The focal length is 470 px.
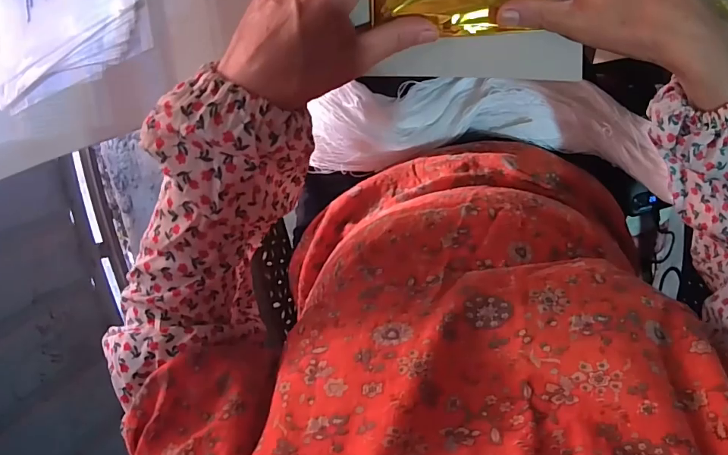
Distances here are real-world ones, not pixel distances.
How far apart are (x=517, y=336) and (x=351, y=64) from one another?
0.593 ft

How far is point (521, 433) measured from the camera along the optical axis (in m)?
0.207

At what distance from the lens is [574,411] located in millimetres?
212

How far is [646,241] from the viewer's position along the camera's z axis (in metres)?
0.544

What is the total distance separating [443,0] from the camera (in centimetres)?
25.7

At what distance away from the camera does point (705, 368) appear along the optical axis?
0.656ft

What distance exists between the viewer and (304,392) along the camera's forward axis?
0.830 feet

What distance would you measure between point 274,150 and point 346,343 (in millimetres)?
119

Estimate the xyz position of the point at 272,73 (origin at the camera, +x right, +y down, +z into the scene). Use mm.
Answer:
(-50, -82, 239)

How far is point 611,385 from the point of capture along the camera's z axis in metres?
0.210

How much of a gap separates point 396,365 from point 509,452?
7.6 centimetres

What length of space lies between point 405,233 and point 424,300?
7.4 centimetres

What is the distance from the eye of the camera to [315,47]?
23.7 centimetres

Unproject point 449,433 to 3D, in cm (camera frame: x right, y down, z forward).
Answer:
(4.1, 10.7, 22.0)

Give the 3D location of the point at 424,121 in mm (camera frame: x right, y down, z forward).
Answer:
(63, -108, 470)

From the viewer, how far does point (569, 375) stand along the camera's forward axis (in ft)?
0.743

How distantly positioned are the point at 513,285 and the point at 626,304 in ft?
0.231
